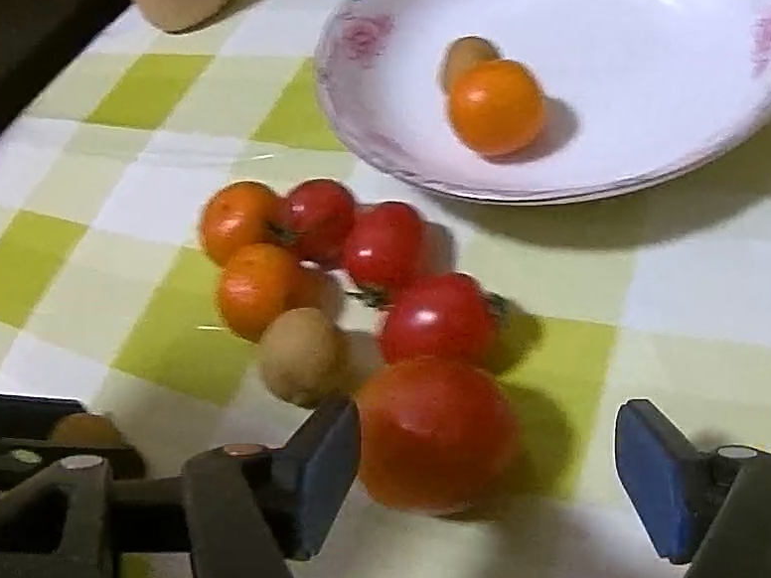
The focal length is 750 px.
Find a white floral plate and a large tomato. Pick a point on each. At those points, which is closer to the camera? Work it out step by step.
White floral plate: pixel (658, 35), depth ≈ 28.4 cm
Large tomato: pixel (437, 420), depth ≈ 17.0 cm
Depths: 17.0 < 28.4
Answer: large tomato
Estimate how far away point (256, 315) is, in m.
0.223
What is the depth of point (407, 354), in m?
0.206
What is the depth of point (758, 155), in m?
0.245
